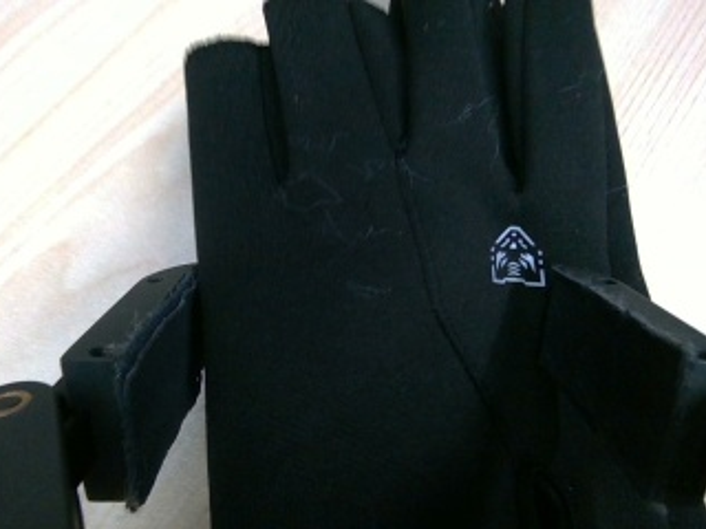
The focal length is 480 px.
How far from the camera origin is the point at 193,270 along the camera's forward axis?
9.3cm

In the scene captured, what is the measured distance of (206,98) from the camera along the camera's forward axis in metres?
0.10

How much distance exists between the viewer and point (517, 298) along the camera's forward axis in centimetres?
9.8

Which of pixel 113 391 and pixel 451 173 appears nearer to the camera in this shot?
pixel 113 391

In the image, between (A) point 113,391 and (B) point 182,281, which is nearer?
(A) point 113,391

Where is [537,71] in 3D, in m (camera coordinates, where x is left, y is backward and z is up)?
(-0.042, -0.112, 0.045)

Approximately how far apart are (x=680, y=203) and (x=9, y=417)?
15.6cm

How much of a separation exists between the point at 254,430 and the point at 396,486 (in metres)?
0.03

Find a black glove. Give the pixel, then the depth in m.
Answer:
(393, 274), 0.097 m

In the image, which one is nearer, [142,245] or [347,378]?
[347,378]

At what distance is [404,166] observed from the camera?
0.336 ft

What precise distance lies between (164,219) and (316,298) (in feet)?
0.18

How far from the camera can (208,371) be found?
91 mm

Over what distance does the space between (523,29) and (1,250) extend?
0.468ft

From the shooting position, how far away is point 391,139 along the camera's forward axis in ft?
0.35

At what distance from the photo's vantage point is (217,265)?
94 millimetres

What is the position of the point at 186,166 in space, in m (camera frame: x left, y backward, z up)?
(0.045, -0.128, 0.027)

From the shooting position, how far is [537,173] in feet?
0.34
